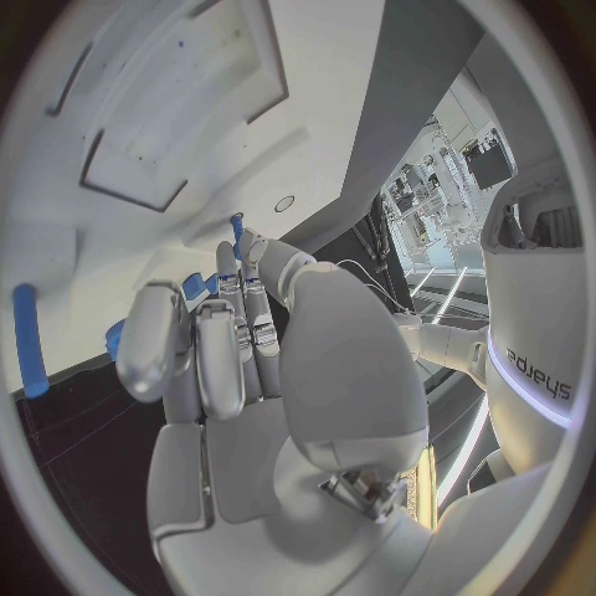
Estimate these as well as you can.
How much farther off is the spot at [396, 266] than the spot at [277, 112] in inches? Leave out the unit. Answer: 46.0
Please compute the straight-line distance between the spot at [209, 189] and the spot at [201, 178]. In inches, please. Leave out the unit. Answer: 0.5
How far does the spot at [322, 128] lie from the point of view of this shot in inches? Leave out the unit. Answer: 3.6
